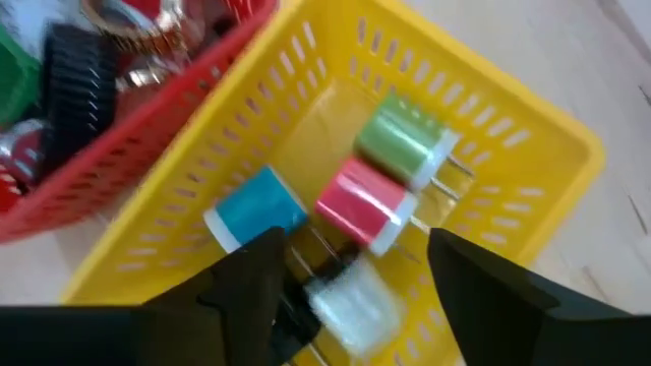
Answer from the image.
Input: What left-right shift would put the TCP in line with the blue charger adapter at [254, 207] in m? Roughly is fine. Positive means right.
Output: -0.04
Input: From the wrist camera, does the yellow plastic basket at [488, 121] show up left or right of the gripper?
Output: right
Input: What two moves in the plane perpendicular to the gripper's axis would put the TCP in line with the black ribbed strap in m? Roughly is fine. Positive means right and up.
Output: [-0.10, 0.05]
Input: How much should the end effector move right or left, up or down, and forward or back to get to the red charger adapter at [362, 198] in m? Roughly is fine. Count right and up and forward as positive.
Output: [0.00, 0.01, 0.02]
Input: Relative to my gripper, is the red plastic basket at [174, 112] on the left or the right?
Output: left
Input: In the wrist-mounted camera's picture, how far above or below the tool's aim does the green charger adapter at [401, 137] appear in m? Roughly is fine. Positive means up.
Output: 0.03
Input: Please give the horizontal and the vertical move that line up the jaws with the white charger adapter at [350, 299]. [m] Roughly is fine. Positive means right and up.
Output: [0.00, -0.03]
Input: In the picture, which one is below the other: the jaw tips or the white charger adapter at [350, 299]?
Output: the white charger adapter at [350, 299]
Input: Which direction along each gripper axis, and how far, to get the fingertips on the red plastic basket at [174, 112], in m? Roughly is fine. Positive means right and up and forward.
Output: [-0.07, 0.04, 0.03]
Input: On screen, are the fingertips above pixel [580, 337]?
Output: yes
